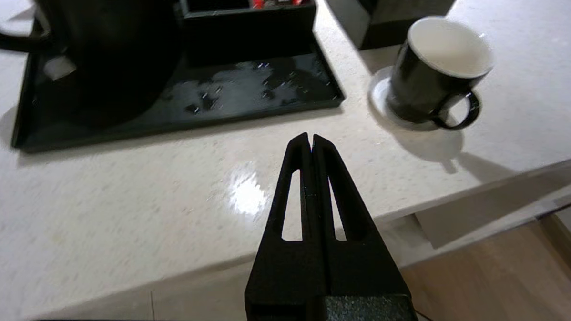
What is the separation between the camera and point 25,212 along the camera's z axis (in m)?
0.285

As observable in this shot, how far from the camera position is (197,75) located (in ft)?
1.287

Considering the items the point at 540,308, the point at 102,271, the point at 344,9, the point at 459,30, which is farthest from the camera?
the point at 540,308

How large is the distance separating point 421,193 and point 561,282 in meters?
1.364

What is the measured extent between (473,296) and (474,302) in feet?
0.066

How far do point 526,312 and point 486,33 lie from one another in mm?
1178

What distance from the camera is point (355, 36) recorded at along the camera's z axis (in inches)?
17.48

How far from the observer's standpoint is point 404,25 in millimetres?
433

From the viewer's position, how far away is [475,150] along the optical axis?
378mm

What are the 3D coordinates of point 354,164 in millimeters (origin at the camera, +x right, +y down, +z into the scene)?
(78, 4, 350)

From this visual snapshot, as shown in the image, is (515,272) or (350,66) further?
(515,272)

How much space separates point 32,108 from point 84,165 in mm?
98

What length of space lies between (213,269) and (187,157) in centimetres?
12.1

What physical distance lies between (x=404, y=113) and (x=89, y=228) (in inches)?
14.02

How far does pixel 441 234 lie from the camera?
1.062 metres

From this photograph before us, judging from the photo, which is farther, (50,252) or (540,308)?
(540,308)

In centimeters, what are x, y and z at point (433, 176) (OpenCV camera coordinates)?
(16.8, 1.8, 35.3)

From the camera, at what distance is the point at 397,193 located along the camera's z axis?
33.7cm

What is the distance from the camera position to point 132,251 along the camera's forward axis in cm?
27.8

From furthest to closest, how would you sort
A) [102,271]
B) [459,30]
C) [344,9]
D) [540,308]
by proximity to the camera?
[540,308]
[344,9]
[459,30]
[102,271]

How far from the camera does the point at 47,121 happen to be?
0.331 m

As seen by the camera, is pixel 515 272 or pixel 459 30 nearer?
pixel 459 30

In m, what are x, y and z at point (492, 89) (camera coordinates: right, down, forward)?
(0.288, -0.099, 0.431)
